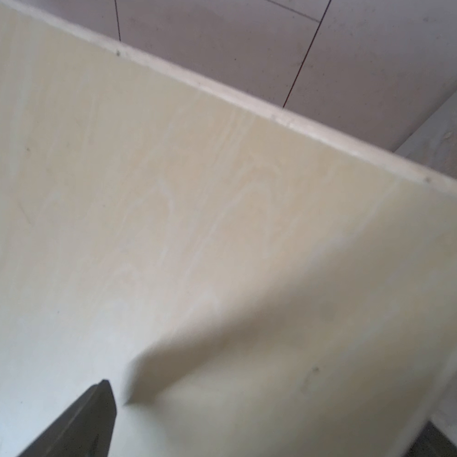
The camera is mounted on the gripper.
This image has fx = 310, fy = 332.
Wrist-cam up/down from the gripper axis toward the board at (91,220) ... up
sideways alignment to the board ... left by 4.5 centimeters
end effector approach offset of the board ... 1.9 centimeters
